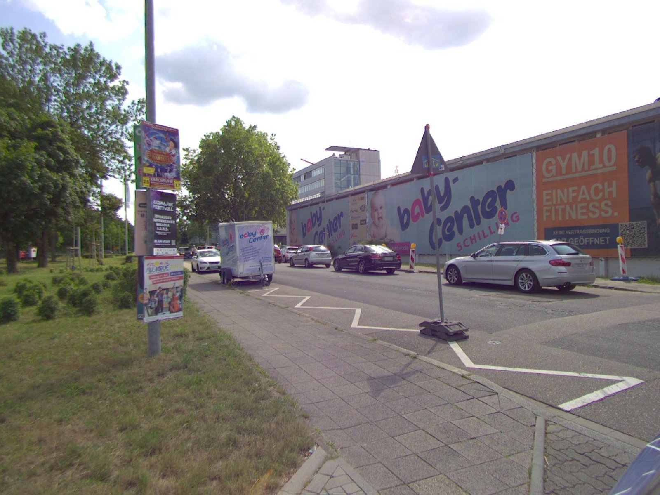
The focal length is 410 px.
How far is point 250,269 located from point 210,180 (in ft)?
158

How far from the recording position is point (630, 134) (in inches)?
771

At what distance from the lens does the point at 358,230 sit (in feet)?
140

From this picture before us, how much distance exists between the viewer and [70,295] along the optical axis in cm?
975

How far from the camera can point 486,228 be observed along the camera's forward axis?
27.5 m

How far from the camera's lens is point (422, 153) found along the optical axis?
6.81 metres

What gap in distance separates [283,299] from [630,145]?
1847 cm

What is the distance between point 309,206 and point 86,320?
46.8m

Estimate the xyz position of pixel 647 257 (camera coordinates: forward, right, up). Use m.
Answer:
(19.33, 14.97, -0.45)

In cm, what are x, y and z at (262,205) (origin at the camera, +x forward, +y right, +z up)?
(6377, -1049, 636)

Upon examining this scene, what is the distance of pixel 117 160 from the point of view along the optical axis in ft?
119

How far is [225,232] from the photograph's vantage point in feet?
58.2

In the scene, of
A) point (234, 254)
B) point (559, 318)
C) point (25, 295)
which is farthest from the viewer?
point (234, 254)

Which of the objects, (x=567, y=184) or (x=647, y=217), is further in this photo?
(x=567, y=184)

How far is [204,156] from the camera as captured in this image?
61.3 m

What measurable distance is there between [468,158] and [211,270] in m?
19.0

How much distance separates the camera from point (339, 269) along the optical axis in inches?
893

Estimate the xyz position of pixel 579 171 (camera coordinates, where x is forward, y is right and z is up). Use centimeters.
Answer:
(2182, 1333, 389)

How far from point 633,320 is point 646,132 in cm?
1640

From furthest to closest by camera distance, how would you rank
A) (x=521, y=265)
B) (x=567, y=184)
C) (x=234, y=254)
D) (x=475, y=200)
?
1. (x=475, y=200)
2. (x=567, y=184)
3. (x=234, y=254)
4. (x=521, y=265)

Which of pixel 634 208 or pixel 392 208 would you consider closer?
pixel 634 208

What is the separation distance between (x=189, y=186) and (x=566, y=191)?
197 ft
